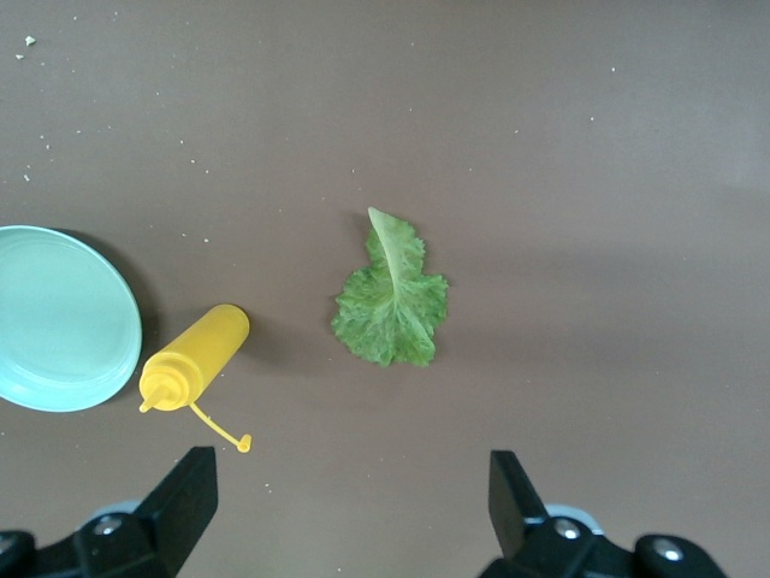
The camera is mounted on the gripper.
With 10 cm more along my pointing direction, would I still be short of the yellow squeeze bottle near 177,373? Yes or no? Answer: yes
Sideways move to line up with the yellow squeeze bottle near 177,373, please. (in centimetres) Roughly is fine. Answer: left by 15 cm
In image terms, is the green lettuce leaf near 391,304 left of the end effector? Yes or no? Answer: no
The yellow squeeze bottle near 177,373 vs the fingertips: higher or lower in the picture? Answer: higher
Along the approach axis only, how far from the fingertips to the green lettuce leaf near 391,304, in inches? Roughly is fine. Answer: 12 in
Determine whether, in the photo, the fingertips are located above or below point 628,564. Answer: above
